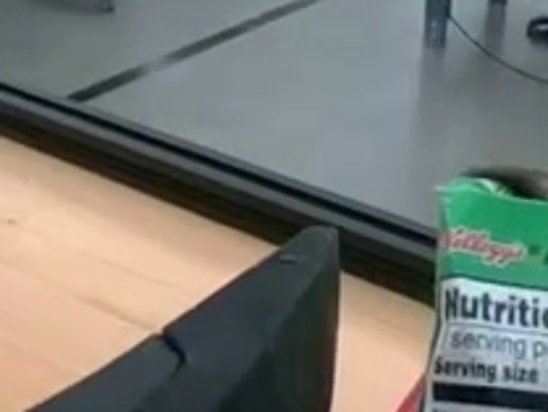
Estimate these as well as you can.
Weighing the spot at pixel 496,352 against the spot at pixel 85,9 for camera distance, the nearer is the spot at pixel 496,352.
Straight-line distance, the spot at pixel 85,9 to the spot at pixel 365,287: 2862 mm.
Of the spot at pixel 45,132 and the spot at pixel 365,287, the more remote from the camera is the spot at pixel 45,132.
